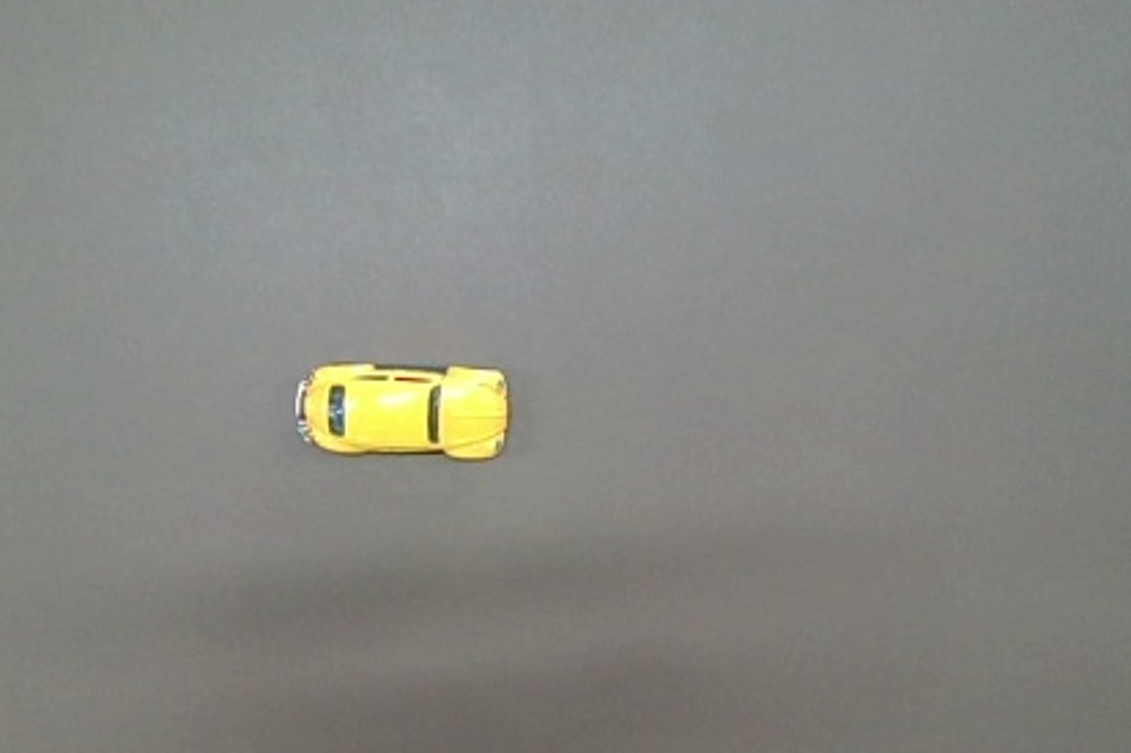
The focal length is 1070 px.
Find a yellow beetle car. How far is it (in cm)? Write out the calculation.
Pixel: (351, 406)
Edges: (297, 412), (507, 412)
Size in the image = 507 - 297 = 210 px
Real size ≈ 11.1 cm
Distance = focal length * real size / size in the image = 1070 * 11.1 / 210 = 56.6 cm
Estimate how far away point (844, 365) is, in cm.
57.0
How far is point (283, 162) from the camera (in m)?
0.549
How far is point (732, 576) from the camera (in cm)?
59.0
